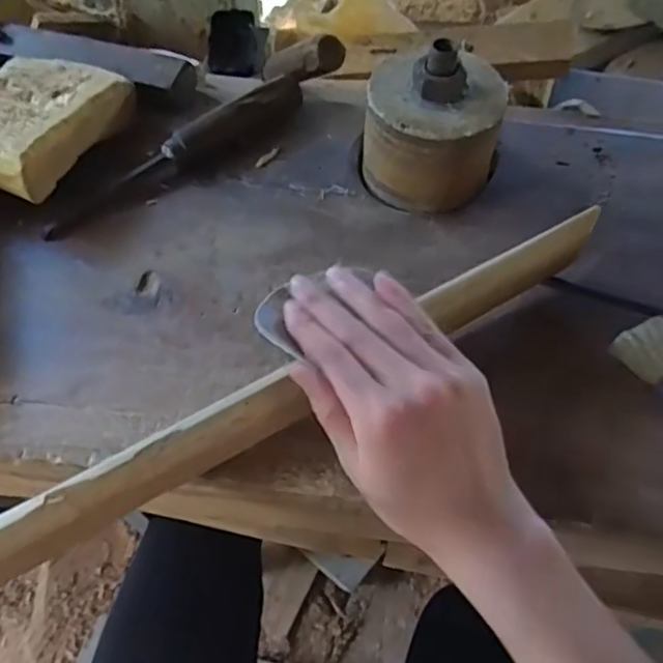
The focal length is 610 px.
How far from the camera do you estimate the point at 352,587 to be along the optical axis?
1011 mm

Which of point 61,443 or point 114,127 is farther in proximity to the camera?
point 114,127

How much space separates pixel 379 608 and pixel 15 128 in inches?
35.40

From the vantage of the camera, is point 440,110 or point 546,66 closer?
point 440,110

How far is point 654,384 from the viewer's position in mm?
392

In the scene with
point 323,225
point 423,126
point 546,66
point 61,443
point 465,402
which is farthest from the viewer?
point 546,66

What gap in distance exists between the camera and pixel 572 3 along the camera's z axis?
4.880 feet

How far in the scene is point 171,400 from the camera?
0.398m

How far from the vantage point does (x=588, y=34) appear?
58.09 inches

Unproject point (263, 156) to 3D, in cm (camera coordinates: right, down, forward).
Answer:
(-5.6, -14.4, 50.6)

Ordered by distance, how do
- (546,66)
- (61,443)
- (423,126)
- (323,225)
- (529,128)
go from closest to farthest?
1. (61,443)
2. (423,126)
3. (323,225)
4. (529,128)
5. (546,66)

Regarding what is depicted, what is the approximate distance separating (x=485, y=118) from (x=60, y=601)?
1.013m

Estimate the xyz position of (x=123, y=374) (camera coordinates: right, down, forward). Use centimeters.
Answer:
(-13.8, 2.9, 40.7)

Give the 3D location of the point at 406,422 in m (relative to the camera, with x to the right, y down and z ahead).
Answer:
(0.036, 0.043, 0.293)

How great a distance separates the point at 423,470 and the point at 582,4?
1557 mm

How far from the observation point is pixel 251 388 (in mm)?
337

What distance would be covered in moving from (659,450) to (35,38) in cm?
60.5

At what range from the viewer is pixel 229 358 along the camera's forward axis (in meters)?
0.412

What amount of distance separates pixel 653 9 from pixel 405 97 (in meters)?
1.365

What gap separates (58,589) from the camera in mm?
1030

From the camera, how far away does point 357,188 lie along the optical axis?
0.495 m

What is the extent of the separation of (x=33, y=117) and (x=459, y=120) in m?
0.316

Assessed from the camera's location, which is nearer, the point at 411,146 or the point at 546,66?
the point at 411,146
